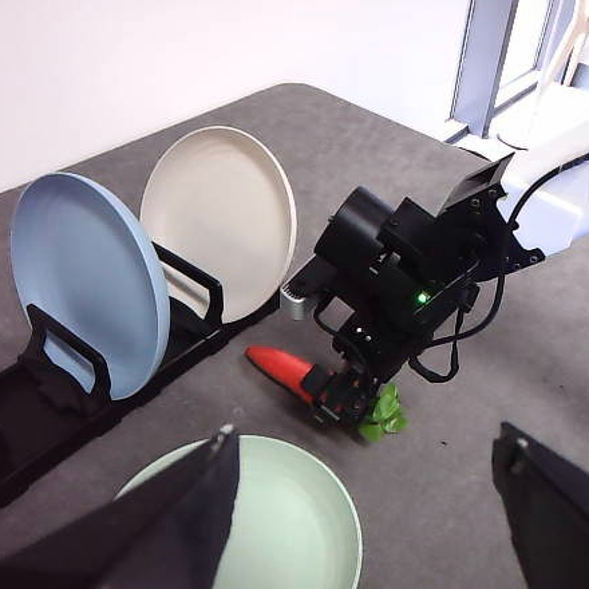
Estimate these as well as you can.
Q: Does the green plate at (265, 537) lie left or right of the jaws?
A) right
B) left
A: B
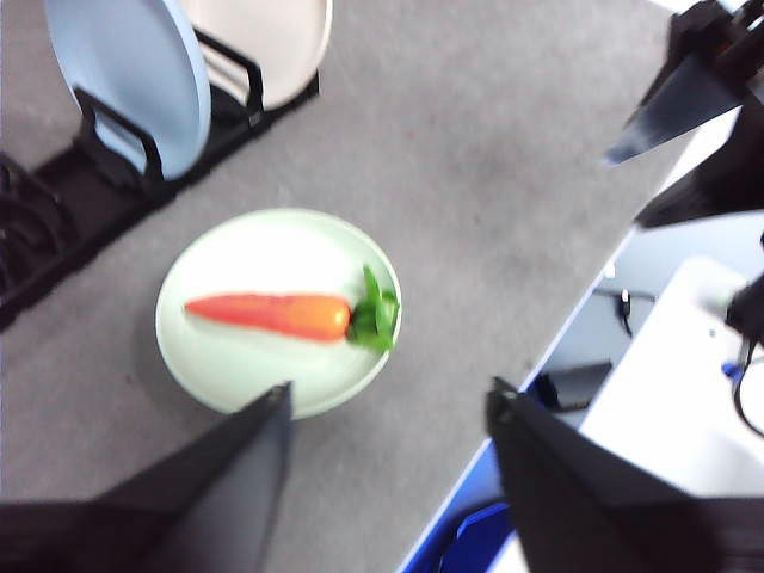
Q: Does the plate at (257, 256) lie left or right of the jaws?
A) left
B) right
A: A
